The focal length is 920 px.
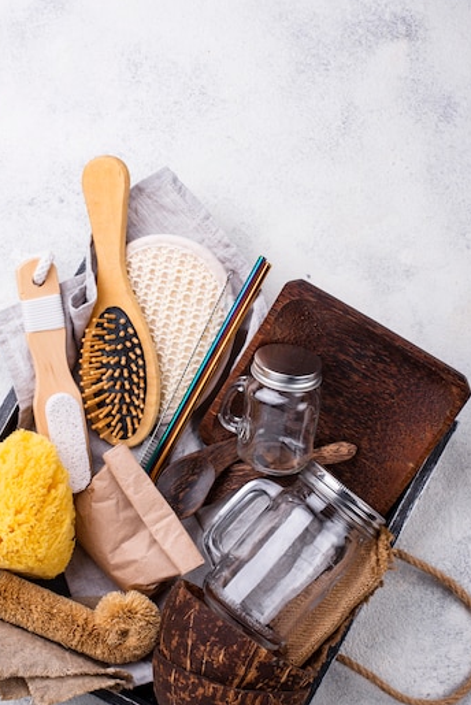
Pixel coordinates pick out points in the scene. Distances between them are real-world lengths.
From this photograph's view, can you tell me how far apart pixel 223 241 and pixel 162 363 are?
0.43 feet

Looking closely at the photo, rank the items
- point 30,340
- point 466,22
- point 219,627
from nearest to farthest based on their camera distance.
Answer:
1. point 219,627
2. point 30,340
3. point 466,22

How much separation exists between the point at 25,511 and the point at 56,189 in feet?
1.14

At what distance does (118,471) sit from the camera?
0.79m

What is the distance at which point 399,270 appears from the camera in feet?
3.07

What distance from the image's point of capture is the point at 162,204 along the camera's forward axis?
87cm

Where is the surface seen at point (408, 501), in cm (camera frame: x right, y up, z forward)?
(15, -13, 81)

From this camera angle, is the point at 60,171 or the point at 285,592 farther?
the point at 60,171

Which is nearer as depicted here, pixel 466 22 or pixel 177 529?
pixel 177 529

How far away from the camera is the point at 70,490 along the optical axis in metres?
0.78

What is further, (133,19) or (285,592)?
(133,19)

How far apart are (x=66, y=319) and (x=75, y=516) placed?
7.0 inches

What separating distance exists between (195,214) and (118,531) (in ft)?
1.00

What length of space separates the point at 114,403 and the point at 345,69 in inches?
16.6

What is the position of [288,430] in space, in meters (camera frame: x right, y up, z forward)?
(0.04, -0.07, 0.78)

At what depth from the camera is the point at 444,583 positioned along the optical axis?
35.3 inches

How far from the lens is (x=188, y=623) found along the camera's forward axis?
697 millimetres

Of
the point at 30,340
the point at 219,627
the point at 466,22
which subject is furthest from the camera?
the point at 466,22

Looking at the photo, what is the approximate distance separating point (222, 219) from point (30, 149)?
0.21 meters

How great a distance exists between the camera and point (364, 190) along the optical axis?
3.09 ft

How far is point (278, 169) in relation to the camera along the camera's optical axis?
3.10 ft

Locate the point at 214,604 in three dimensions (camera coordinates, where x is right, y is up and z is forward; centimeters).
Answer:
(-2, -21, 75)

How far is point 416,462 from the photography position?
80 centimetres
